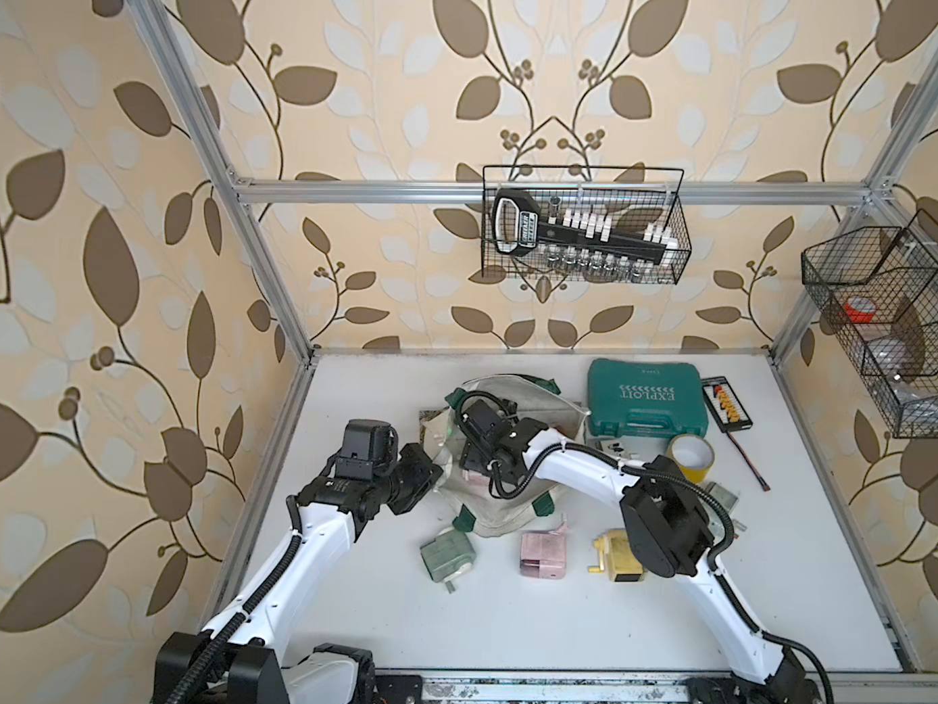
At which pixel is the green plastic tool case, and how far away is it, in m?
(632, 399), 1.067 m
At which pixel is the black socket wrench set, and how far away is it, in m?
(561, 239), 0.869 m
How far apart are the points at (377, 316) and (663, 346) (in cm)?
70.7
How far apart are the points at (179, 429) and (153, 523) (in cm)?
15.3
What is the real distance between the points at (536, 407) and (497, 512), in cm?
22.9
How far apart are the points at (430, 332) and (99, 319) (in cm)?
65.9
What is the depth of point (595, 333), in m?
1.217
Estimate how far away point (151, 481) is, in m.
0.743
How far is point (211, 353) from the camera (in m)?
0.909
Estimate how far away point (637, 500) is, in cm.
58.4
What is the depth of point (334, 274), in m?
1.091
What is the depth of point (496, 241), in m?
0.906
